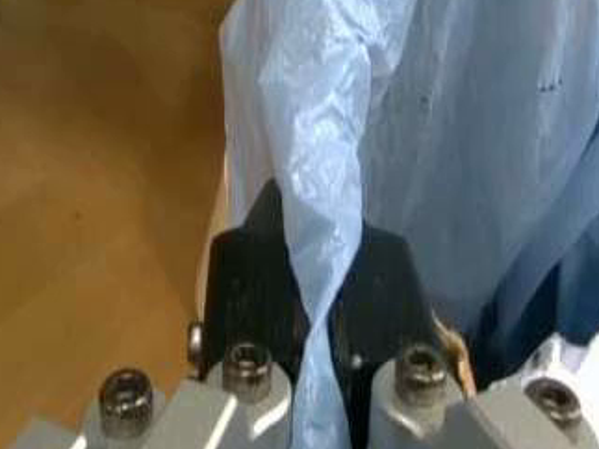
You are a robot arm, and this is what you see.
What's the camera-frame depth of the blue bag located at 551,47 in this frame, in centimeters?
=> Its depth is about 15.7 centimeters.
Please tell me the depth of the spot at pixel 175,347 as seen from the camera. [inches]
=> Depth: 36.2 inches.
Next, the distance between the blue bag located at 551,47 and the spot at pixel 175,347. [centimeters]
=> Just about 82.4 centimeters.
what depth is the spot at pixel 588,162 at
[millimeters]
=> About 177 millimeters.
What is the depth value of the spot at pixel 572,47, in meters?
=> It's about 0.158 meters away.
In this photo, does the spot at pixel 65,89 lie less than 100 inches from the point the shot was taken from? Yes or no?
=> Yes.
